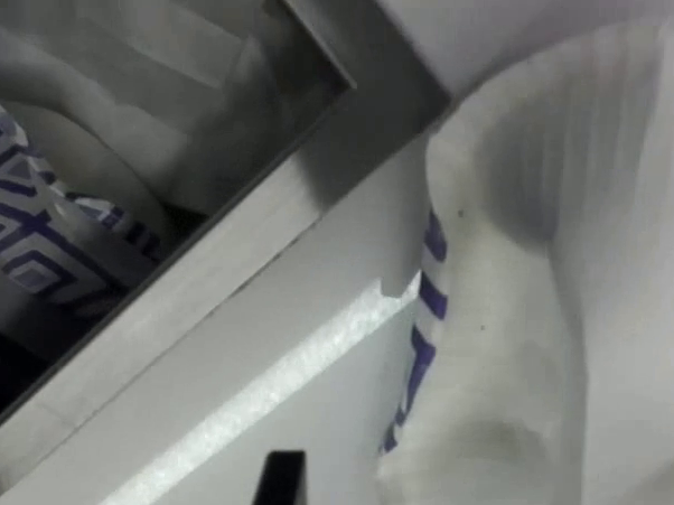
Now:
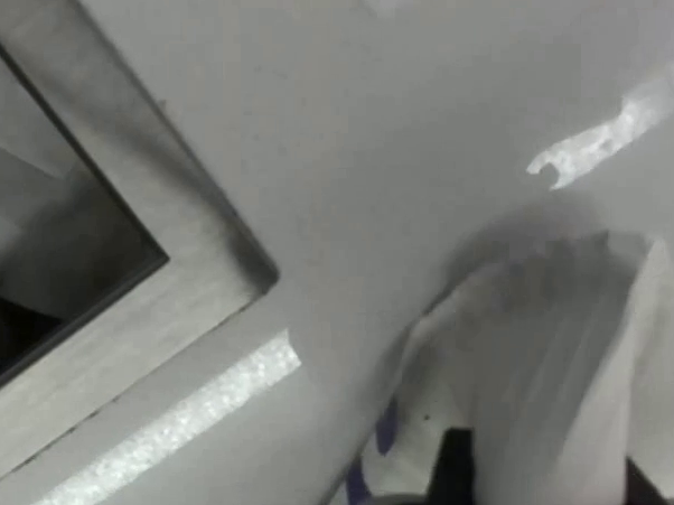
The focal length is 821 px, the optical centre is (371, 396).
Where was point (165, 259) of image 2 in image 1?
[351, 91]
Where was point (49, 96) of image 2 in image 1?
out of view
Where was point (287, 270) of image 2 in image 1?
[456, 92]
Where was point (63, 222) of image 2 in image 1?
[223, 129]
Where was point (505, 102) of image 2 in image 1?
out of view
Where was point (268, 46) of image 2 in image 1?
out of view
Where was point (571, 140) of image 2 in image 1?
out of view
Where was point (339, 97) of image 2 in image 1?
out of view
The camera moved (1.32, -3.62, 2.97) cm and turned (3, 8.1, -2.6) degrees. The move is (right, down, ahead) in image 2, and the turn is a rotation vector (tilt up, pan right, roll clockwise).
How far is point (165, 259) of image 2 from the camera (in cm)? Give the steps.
Same point in image 1: (351, 91)
Lens distortion: small
Corrected for the turn = (351, 91) rotated by (-3, -8.1, 2.6) degrees = (248, 132)
Parallax in y = 132 - 259 = -127 px
Pixels from centre = 132 - 396 = -264 px
Depth = (focal length × move down - pixels from centre × move ahead) / parallax = (821 × (-3.62) - (-264) × 2.97) / (-127) = (-2972.02 - (-784.08)) / (-127) = -2187.94 / (-127) = 17.2 cm
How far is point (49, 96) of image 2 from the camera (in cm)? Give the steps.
Same point in image 1: out of view, so can't triangulate
Estimated depth ≈ 16.2 cm
